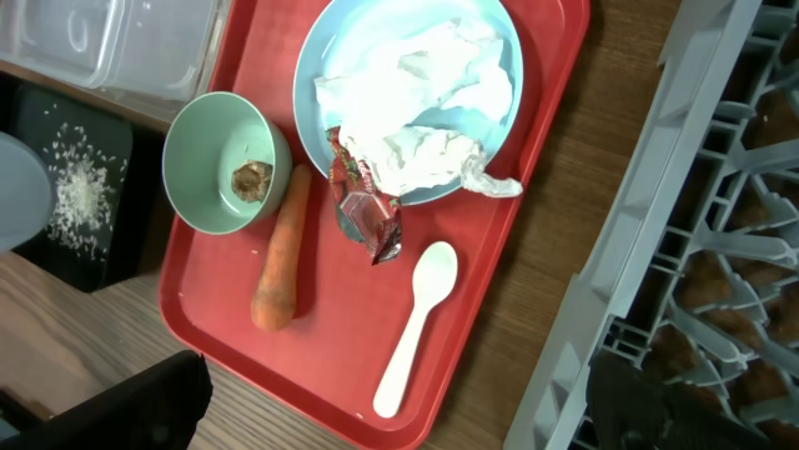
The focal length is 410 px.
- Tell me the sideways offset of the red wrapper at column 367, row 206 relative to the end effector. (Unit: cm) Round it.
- left 2cm
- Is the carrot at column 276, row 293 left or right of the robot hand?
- left
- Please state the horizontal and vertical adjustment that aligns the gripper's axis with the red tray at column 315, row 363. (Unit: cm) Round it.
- left 7cm, then down 20cm
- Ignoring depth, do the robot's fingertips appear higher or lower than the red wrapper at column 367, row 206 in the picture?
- lower
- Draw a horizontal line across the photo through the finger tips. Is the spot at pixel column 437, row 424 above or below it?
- below
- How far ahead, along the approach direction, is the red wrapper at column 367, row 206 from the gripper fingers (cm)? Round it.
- 22cm
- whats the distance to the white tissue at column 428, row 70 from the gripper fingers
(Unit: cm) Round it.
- 24cm
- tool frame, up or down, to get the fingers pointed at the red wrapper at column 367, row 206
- down
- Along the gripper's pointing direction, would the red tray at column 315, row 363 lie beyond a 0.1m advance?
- yes
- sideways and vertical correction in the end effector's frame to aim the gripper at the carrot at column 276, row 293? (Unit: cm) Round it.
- left 10cm, then down 12cm
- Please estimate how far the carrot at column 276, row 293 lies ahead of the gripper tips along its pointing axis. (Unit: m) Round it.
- 0.21m
